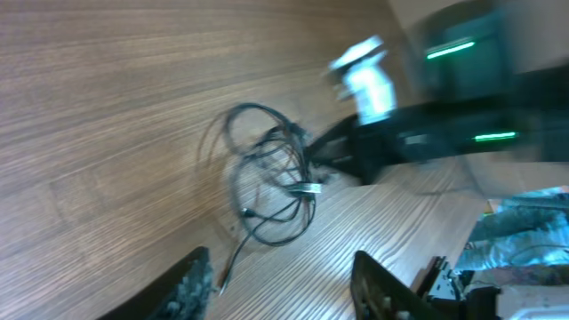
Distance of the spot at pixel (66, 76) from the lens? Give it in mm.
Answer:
I'd estimate 319 millimetres.
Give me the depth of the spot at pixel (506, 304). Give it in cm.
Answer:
About 42.7 centimetres from the camera.
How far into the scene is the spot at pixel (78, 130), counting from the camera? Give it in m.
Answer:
Close to 0.312 metres.
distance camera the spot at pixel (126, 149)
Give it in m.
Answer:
It's roughly 0.335 metres from the lens.
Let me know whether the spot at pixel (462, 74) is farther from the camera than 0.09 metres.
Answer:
Yes.
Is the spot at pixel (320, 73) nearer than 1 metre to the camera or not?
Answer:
Yes.
